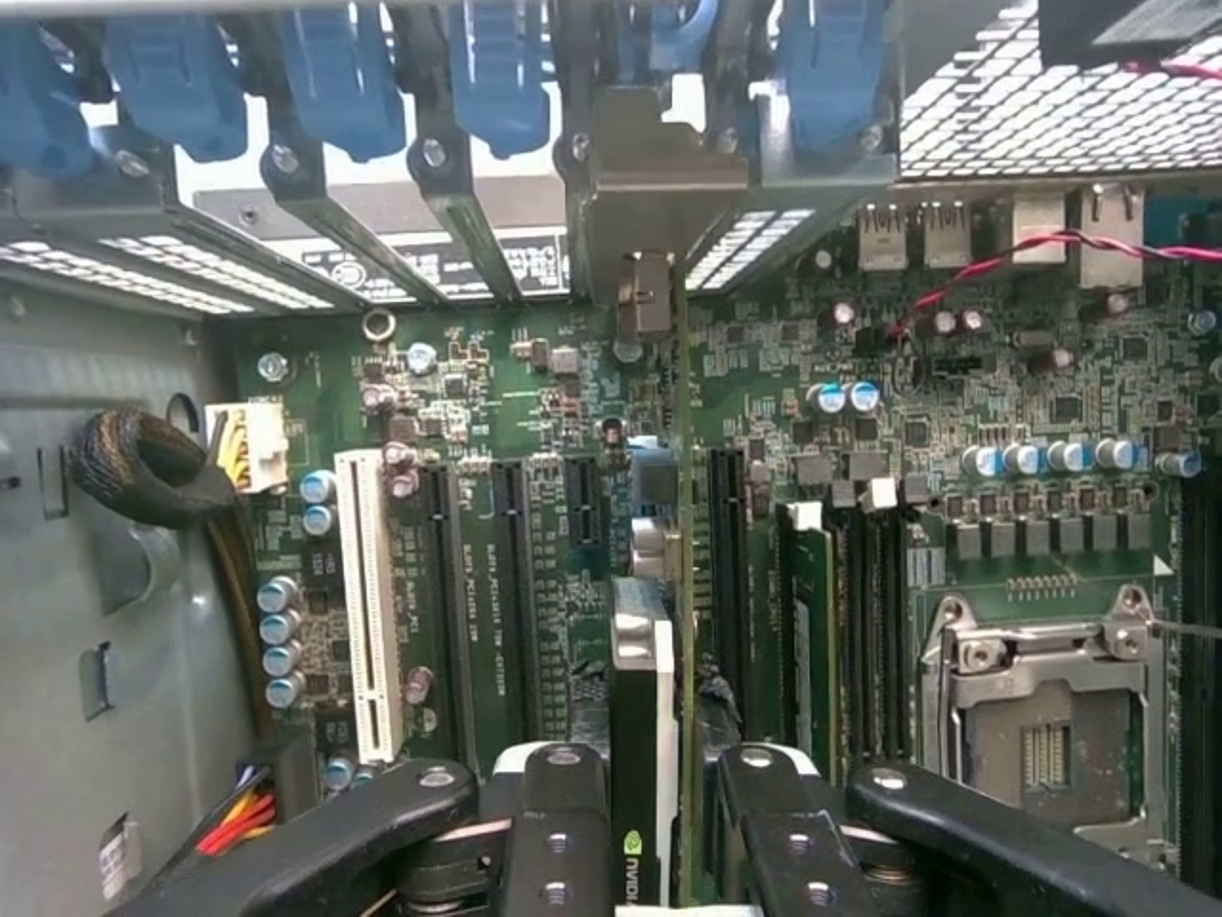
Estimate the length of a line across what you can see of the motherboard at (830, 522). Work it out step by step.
Actual span: about 26.4 cm
Edge pixels: (291, 472), (1178, 555)
Span in the image = sqrt((1178 - 291)^2 + (555 - 472)^2) = 891 px
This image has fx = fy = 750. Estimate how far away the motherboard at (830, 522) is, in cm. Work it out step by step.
Depth = focal length * actual span / span in the image = 750 * 26.4 / 891 = 22.2 cm
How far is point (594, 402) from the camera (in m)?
0.215
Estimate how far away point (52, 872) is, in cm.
14.1
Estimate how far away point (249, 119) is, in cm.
9.9
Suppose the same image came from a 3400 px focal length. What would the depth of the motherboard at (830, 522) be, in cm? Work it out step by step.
Depth = focal length * actual span / span in the image = 3400 * 26.4 / 891 = 100.7 cm
